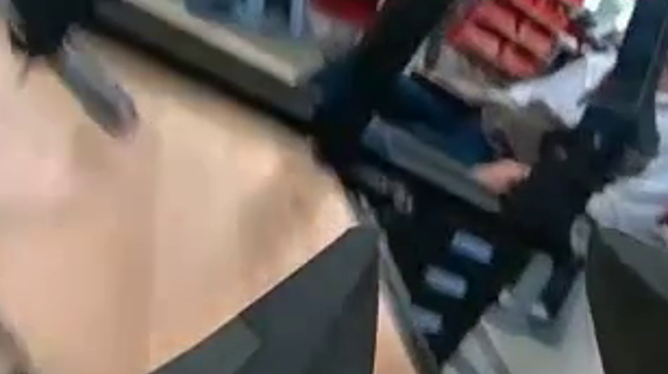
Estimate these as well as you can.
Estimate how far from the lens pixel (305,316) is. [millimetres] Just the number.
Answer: 76
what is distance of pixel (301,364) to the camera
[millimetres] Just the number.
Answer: 66
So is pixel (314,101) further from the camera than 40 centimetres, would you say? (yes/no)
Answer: yes
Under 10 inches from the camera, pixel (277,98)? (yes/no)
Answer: no
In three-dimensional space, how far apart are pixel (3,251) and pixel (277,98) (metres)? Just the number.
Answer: 0.350
